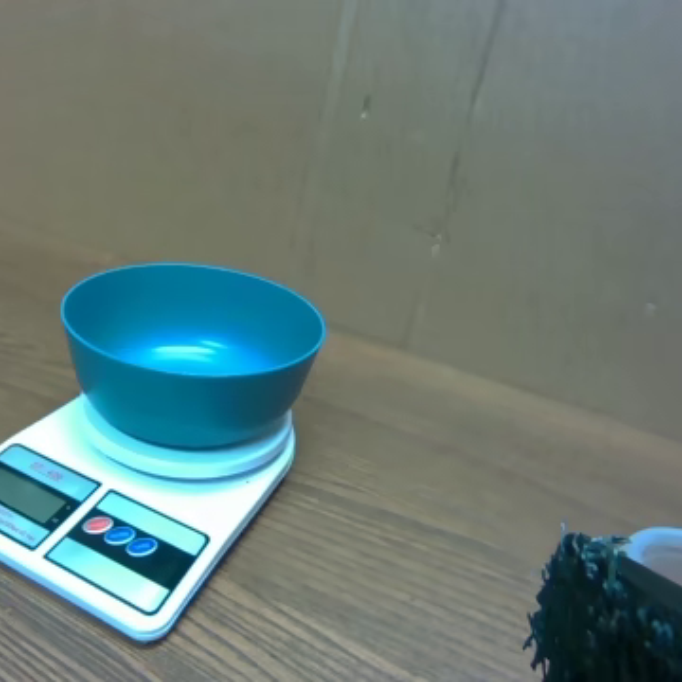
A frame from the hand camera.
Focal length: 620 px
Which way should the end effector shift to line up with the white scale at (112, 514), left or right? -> Left.
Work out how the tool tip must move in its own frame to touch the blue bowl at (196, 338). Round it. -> Left: 5 centimetres, down: 12 centimetres, forward: 36 centimetres.
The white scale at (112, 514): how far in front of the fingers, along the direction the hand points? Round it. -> 19 centimetres.
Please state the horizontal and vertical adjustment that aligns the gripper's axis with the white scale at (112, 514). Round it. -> Left: 8 centimetres, down: 16 centimetres.
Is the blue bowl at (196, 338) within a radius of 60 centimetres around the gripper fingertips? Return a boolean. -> True
